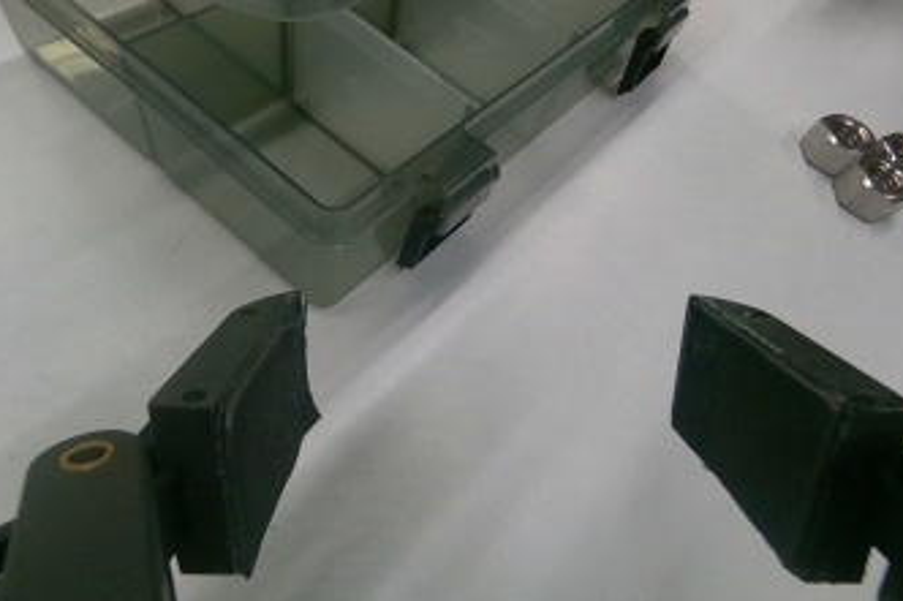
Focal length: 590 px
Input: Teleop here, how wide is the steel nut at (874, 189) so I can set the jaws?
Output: Close to 23 millimeters.
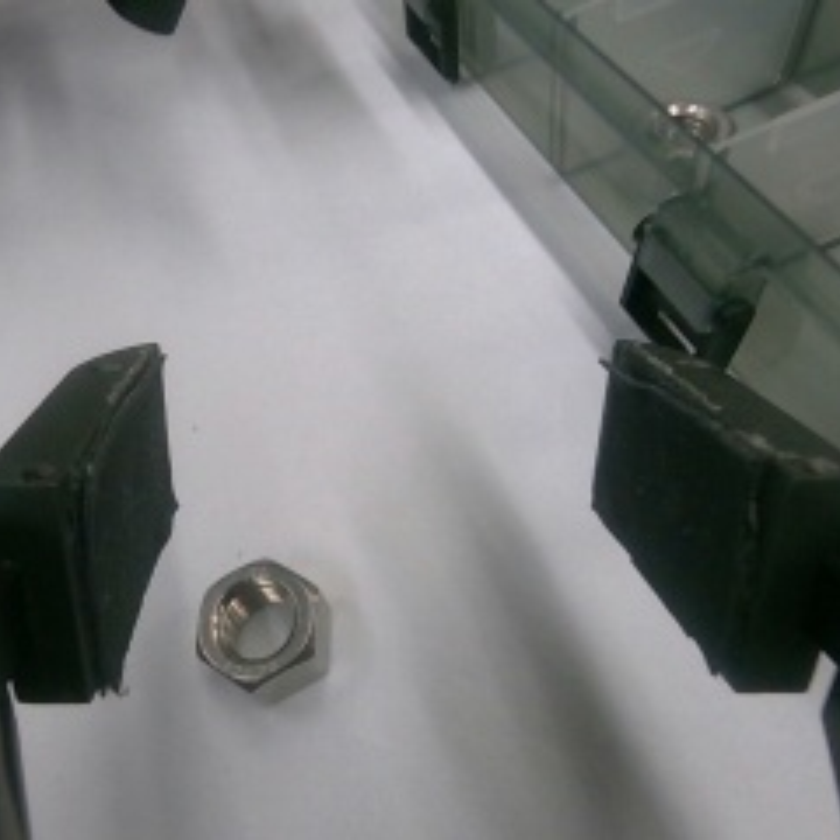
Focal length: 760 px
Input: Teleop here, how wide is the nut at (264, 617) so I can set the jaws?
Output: Close to 23 millimeters.
